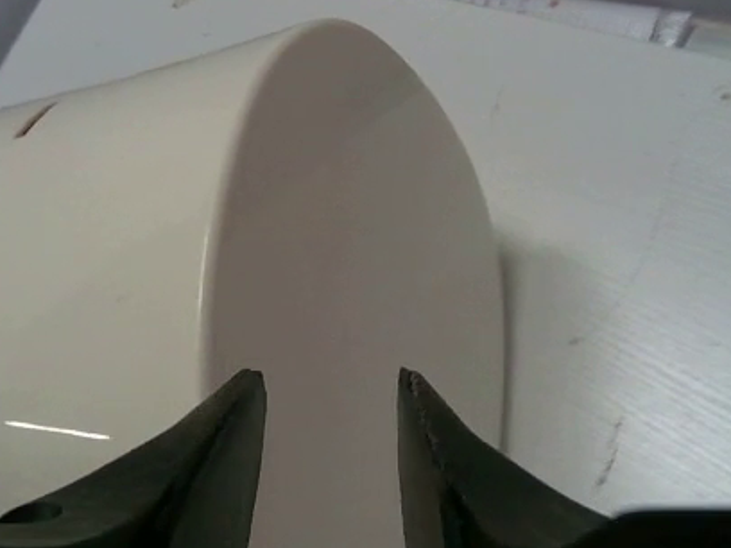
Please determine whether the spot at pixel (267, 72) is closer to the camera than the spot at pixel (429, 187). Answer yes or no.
Yes.
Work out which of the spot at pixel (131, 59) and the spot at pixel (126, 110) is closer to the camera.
The spot at pixel (131, 59) and the spot at pixel (126, 110) differ in depth, and the closer of them is the spot at pixel (126, 110).
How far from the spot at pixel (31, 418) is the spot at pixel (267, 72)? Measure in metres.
The 3D distance between the spot at pixel (267, 72) and the spot at pixel (31, 418) comes to 0.125 m.
